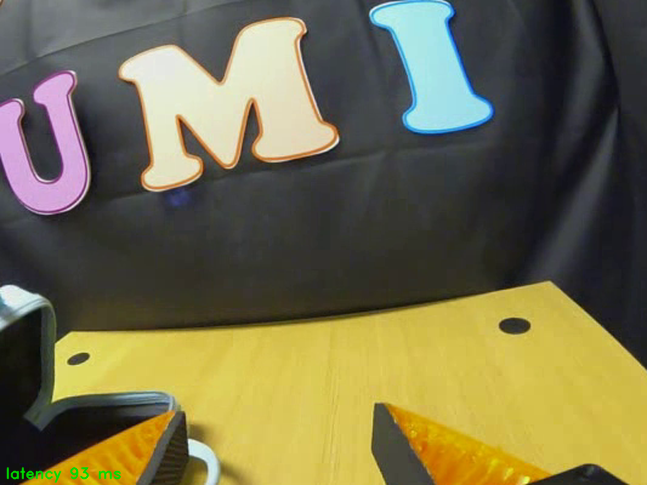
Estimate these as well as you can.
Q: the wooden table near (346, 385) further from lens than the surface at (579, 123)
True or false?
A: false
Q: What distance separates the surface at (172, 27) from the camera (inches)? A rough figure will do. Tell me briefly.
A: Estimated at 24 inches.
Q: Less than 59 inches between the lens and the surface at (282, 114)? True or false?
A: true
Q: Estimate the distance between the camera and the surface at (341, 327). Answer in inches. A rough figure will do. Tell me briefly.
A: Roughly 28 inches from the viewpoint.
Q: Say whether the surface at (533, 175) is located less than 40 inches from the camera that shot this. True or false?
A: true
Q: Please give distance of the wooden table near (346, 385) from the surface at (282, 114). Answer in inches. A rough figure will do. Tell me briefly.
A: Best guess: 21 inches.
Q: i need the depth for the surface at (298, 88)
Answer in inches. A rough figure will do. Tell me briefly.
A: I'd say 26 inches.
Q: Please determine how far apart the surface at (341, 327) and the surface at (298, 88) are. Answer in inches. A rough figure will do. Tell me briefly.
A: Just about 20 inches.
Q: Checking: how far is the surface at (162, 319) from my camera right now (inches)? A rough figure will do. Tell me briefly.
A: Roughly 30 inches from the viewpoint.
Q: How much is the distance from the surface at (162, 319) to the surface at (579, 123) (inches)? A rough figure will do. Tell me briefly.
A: About 42 inches apart.
